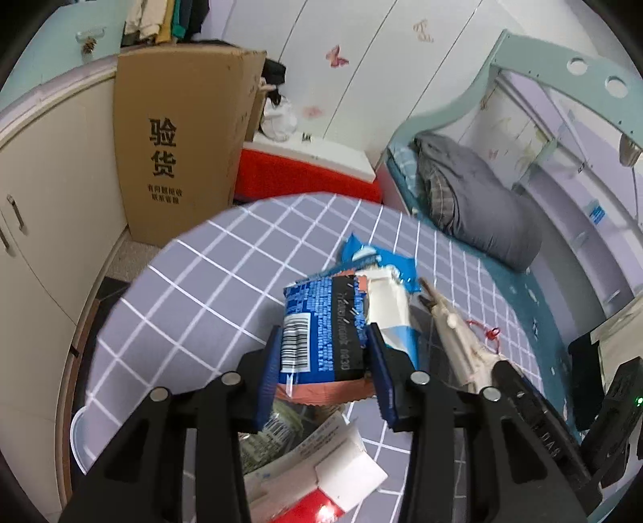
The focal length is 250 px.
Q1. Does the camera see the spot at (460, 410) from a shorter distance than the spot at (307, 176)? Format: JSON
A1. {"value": true}

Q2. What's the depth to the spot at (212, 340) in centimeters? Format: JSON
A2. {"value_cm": 16}

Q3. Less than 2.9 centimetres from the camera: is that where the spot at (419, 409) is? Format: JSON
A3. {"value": false}

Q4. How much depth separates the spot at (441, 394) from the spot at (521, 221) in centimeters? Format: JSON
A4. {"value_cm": 90}

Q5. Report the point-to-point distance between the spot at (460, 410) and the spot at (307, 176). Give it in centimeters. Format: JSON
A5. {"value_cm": 119}

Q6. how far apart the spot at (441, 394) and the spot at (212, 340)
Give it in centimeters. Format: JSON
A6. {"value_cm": 15}

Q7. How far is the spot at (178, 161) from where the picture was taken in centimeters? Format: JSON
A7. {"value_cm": 65}

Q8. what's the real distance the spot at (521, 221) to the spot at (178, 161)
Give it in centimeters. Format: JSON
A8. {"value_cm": 155}

